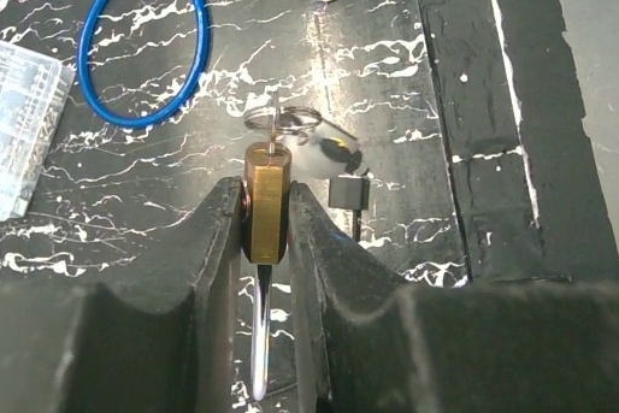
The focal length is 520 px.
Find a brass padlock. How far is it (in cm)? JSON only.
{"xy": [267, 166], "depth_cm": 12.8}
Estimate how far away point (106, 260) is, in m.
0.59
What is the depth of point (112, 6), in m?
0.64
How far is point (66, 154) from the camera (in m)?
0.63
